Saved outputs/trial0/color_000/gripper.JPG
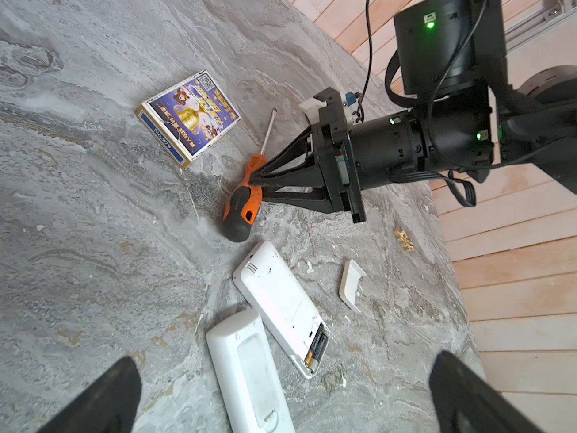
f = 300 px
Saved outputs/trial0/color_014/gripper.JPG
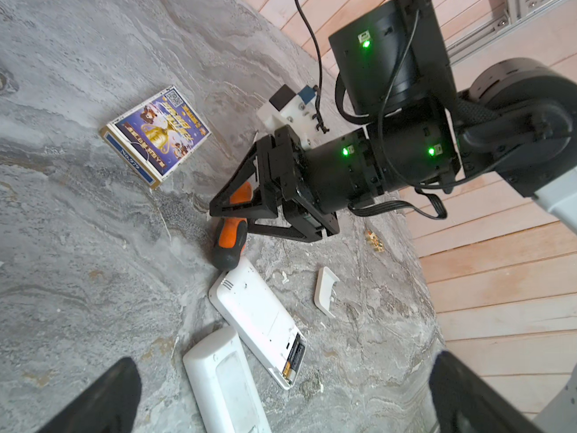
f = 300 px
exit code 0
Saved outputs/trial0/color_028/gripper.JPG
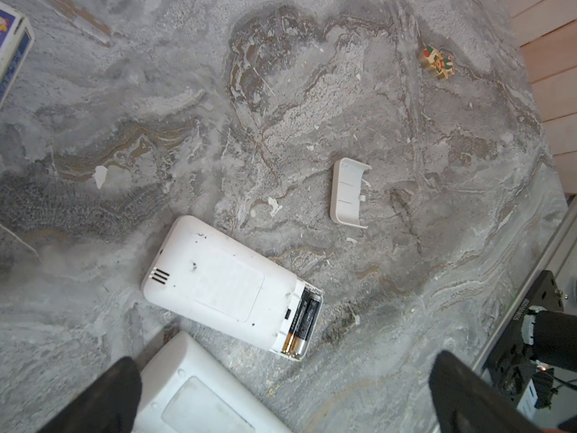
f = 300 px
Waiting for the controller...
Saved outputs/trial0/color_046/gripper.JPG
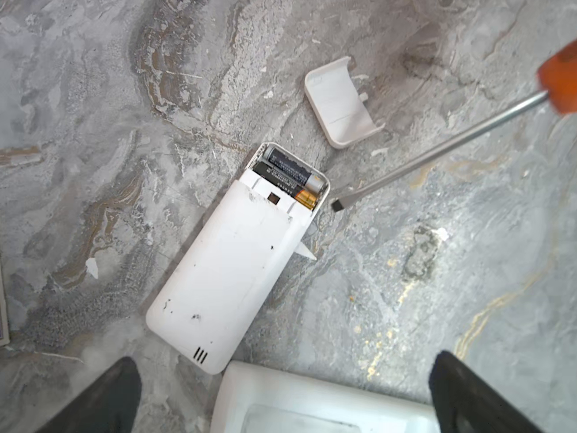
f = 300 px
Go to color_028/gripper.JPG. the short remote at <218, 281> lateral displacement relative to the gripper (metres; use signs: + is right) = -0.040
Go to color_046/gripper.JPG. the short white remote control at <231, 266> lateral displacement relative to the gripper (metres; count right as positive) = -0.028
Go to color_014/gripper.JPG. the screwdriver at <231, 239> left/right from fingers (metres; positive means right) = -0.047
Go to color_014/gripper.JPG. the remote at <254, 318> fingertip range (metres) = 0.197
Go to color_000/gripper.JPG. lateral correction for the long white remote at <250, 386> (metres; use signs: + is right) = -0.024
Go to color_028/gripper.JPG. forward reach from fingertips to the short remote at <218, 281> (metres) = 0.088
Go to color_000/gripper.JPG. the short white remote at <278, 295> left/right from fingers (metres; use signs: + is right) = -0.003
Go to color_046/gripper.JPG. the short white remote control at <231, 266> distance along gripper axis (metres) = 0.077
